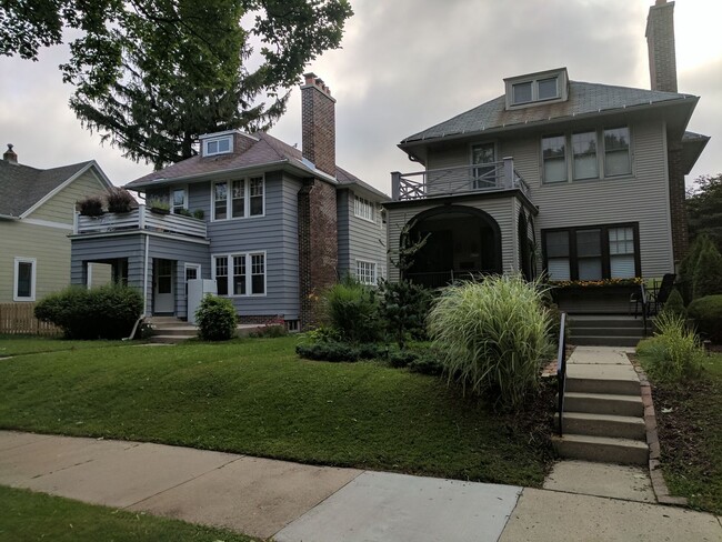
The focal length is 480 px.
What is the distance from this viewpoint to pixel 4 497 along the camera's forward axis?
14.4ft

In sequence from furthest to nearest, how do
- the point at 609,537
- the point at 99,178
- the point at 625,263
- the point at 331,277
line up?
the point at 99,178, the point at 331,277, the point at 625,263, the point at 609,537

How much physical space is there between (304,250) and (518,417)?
13497mm

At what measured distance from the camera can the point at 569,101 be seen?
15703 mm

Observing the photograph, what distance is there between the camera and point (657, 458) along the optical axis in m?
4.74

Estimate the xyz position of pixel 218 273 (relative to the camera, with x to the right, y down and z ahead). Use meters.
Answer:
(-5.62, 0.11, 18.94)

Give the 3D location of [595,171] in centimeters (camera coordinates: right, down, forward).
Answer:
(727, -308, 1488)

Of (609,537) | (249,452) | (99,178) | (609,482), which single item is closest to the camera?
(609,537)

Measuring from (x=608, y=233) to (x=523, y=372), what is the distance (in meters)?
10.7

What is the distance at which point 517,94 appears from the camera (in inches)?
658

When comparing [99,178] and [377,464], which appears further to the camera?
[99,178]

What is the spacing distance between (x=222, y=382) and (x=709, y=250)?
37.0 ft

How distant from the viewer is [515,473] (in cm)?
468

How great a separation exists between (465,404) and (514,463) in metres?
1.09

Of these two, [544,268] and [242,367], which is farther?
[544,268]

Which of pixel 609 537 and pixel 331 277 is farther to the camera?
pixel 331 277

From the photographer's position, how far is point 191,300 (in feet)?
56.4

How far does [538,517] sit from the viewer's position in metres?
3.81

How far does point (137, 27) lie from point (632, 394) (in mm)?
10840

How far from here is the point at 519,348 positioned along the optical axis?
223 inches

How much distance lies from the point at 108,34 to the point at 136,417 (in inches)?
299

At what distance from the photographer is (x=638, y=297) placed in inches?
501

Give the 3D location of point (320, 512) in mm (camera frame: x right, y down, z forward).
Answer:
(-339, 2020, 4020)
